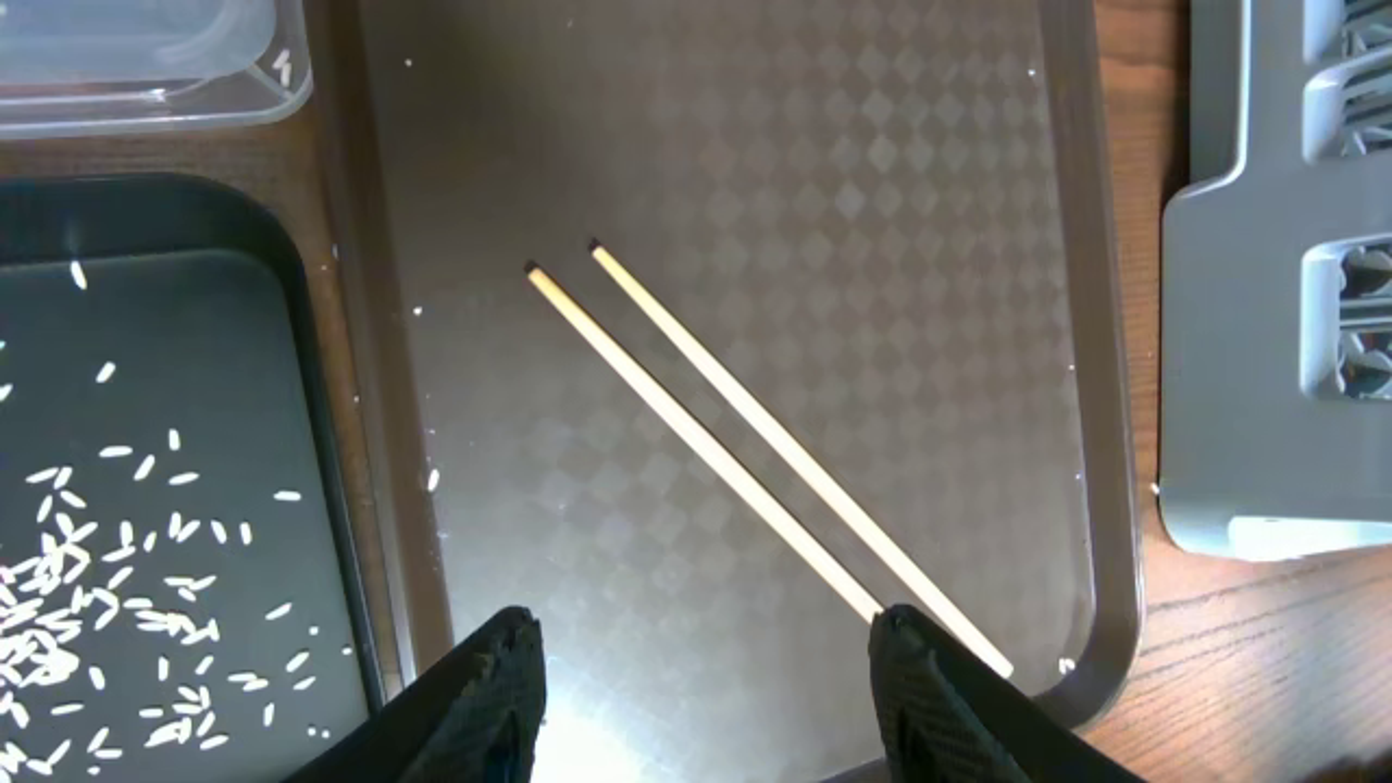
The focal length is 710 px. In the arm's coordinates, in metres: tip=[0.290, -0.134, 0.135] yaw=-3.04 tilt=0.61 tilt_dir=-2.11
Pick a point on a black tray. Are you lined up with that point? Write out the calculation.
Black tray: at (190, 307)
Where the gripper would land if lowered vertically: (525, 504)
Error right in the picture ~ -0.092 m
Error up in the picture ~ 0.057 m
Picture right, in the arm's axes = (cos(yaw), sin(yaw)) = (cos(-3.04), sin(-3.04)) = (-0.995, -0.101)
Picture up, in the arm's axes = (-sin(yaw), cos(yaw)) = (0.101, -0.995)
Move = error right * picture right + error up * picture up = -0.092 * (-0.995, -0.101) + 0.057 * (0.101, -0.995) = (0.097, -0.047) m
Target = tip + move = (0.290, -0.134) + (0.097, -0.047) = (0.387, -0.181) m
Distance to move = sqrt(0.097**2 + (-0.047)**2) = 0.108 m
Lined up (within 0.02 m)? 0.108 >= 0.02, so no
